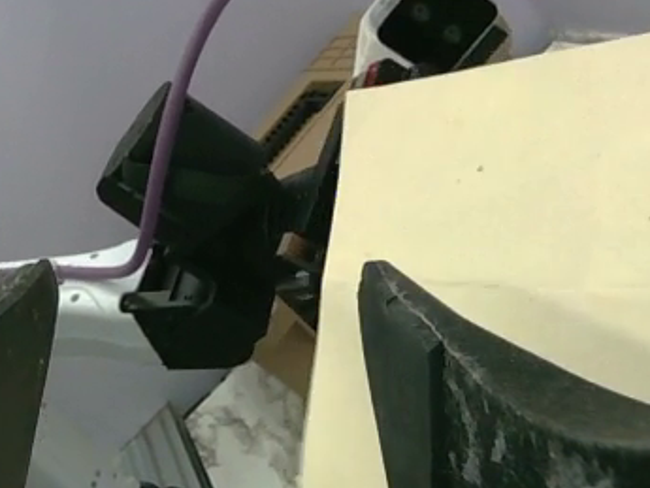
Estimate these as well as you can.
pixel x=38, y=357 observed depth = 5.2 inches
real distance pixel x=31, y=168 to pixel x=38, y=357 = 30.3 inches
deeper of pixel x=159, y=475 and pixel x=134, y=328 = pixel x=159, y=475
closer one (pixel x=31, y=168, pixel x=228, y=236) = pixel x=228, y=236
